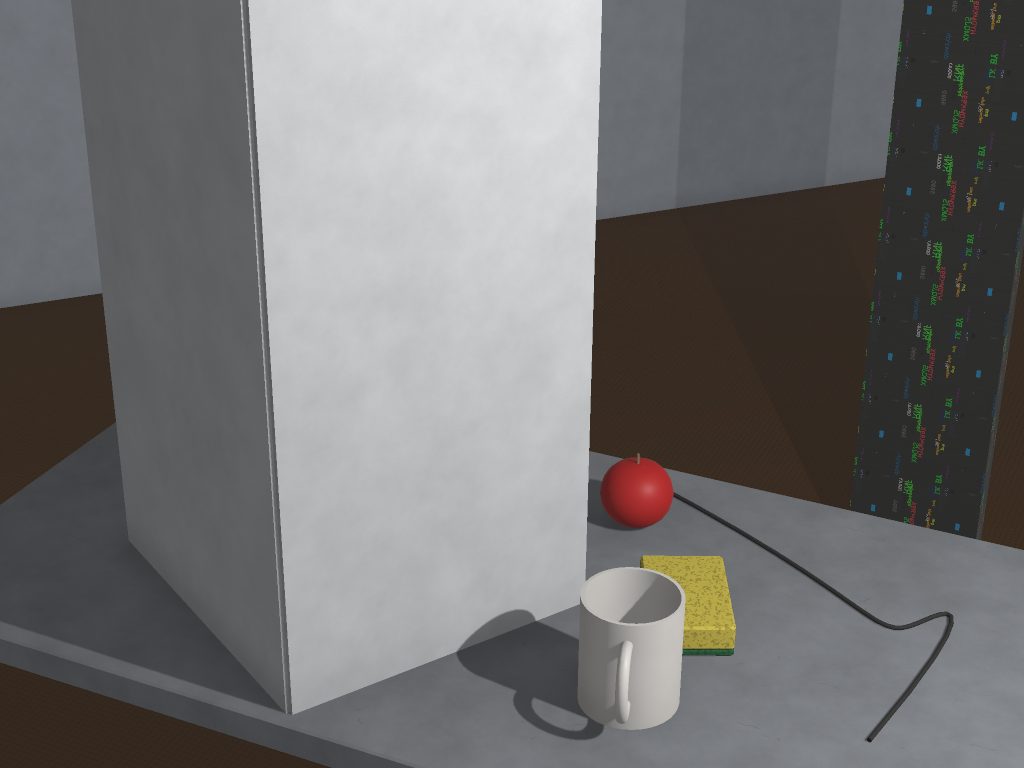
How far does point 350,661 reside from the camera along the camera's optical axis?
4.818ft

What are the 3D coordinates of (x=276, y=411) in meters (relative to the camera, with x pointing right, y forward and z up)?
(-0.173, 1.330, -0.020)

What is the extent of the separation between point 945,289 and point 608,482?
4.671ft

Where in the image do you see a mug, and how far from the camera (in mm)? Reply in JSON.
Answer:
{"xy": [627, 655], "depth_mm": 1385}

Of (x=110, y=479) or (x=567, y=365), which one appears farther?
(x=110, y=479)

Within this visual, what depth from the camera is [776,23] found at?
459.1 cm

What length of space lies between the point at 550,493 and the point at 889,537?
1.218 feet

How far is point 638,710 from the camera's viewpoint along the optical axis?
4.699 ft

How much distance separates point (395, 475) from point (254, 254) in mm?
235

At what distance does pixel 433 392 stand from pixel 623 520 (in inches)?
13.68

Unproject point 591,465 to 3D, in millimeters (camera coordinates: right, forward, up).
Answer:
(80, 1818, -82)

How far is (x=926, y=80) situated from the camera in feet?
9.249

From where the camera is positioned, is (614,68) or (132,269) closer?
(132,269)

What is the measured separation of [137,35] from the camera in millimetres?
1355

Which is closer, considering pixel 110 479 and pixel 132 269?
pixel 132 269

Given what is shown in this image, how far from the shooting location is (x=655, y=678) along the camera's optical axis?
1422mm

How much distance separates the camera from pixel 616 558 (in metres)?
1.665

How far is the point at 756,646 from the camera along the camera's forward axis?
1.543 metres
